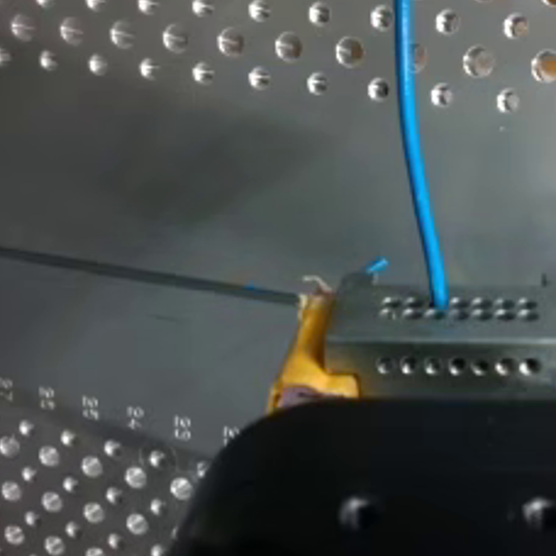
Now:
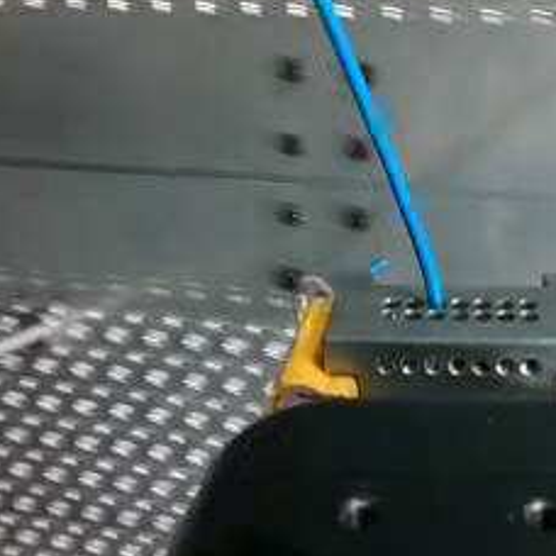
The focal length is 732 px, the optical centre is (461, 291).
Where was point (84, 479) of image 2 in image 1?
out of view
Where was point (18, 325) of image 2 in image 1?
hidden
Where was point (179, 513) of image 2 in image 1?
out of view
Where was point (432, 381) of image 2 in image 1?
moved
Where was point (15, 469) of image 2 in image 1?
out of view
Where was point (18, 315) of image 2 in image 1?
hidden
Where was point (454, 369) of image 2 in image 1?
moved
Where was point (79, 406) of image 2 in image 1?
out of view
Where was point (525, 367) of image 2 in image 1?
moved
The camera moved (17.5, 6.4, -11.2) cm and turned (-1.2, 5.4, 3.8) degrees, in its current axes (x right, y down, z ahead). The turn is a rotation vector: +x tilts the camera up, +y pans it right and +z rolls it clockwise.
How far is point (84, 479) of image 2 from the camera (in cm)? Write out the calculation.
In image 1: out of view, so can't triangulate
Depth by eye ≈ 38.0 cm
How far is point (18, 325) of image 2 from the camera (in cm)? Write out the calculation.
In image 1: hidden, so can't triangulate
Depth by eye ≈ 36.2 cm
